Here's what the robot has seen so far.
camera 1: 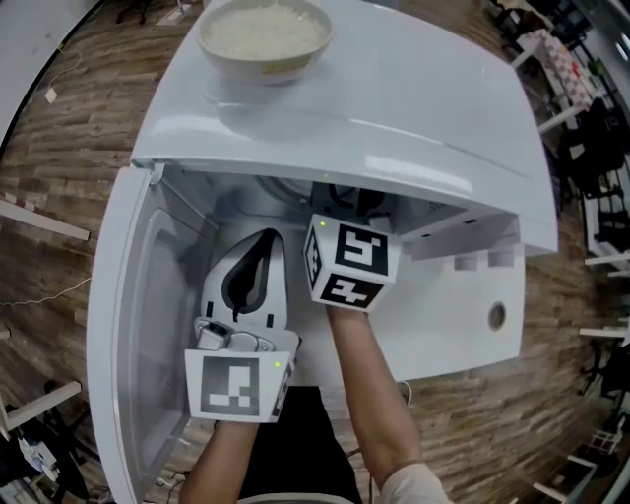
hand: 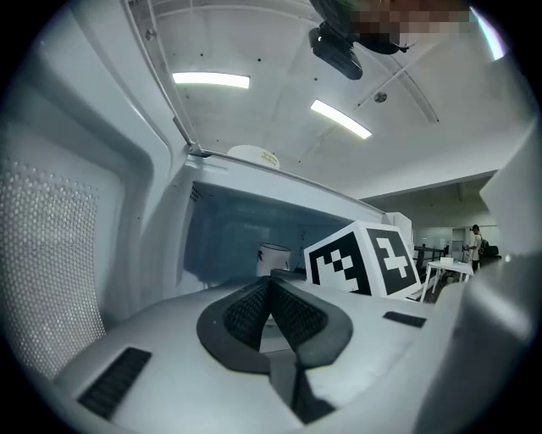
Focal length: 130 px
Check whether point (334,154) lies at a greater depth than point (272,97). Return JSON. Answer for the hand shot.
{"answer": true}

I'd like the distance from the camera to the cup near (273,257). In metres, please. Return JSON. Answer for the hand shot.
{"answer_m": 0.26}

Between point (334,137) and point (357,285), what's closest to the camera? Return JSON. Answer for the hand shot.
{"answer": "point (357,285)"}

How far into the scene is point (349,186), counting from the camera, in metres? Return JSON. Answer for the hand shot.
{"answer_m": 3.42}

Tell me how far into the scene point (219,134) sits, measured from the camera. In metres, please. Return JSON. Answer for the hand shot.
{"answer_m": 3.87}

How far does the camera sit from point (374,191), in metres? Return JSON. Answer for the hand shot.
{"answer_m": 2.62}

